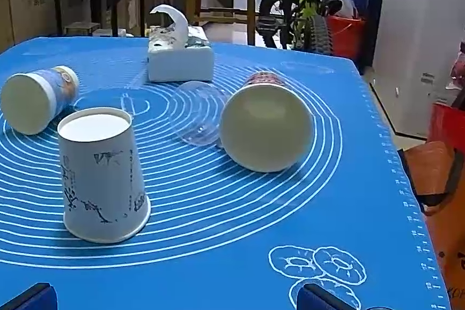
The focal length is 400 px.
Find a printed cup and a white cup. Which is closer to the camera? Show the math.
Printed cup: at (265, 123), depth: about 32.5 cm
White cup: at (108, 205), depth: about 26.0 cm
Compare the depths: 26.0 < 32.5
Closer to the camera: white cup
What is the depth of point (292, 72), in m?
0.580
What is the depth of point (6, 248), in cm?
26.7
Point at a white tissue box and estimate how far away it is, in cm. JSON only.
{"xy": [170, 65], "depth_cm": 51.3}
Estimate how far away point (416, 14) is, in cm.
114.8
